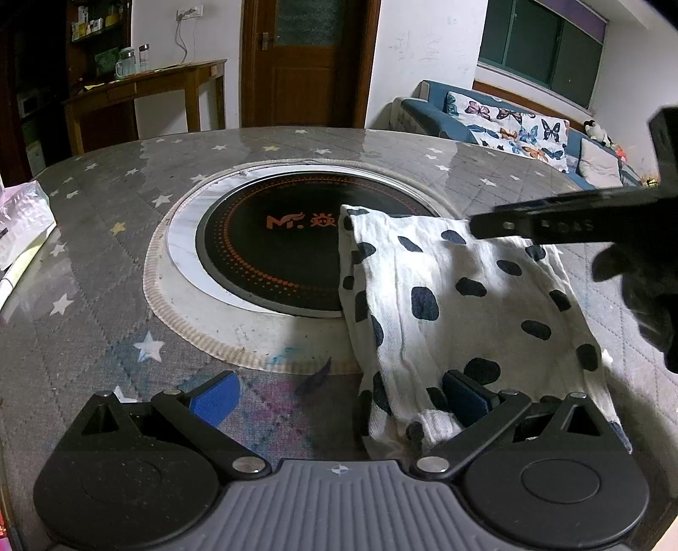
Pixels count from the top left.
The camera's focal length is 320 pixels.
1. Need depth of the surface at (451, 155) from the camera.
Depth: 487 mm.
2. Distance to the round cooktop at (271, 263) exceeds distance to the folded spotted cloth at (445, 297) by how much?
Around 49 mm deeper.
3. Find the depth of the star-print table at (106, 237).
Approximately 238 mm.
4. Between the surface at (303, 48) and the surface at (79, 344), which is nearer the lens?
The surface at (79, 344) is closer.
5. distance from camera to the surface at (304, 358)?
About 175 mm from the camera.
6. how far the star-print table at (106, 237) from the round cooktop at (271, 263)
I'd say 177 mm.
7. Checking: how far is the surface at (153, 382) from my camera right now?
That's 148 mm.
